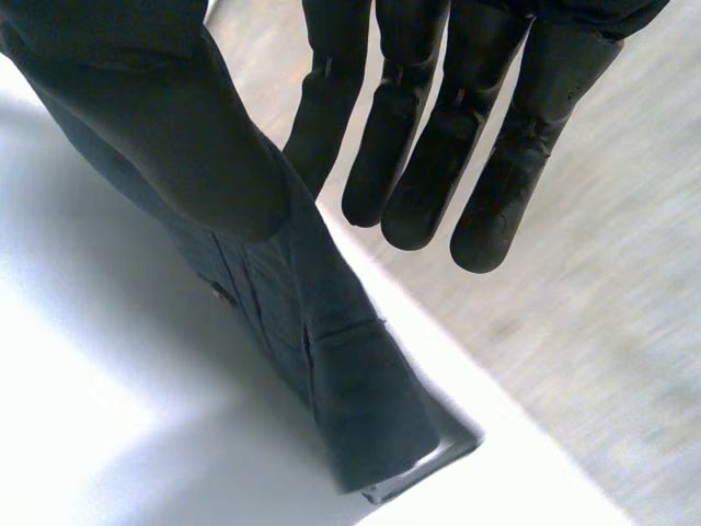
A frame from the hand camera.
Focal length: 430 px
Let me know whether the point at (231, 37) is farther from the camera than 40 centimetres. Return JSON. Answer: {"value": true}
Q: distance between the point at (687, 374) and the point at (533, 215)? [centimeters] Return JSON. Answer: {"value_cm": 24.8}
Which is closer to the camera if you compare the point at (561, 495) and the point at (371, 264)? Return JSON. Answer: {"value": "point at (561, 495)"}
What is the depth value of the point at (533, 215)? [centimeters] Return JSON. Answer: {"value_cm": 56.2}
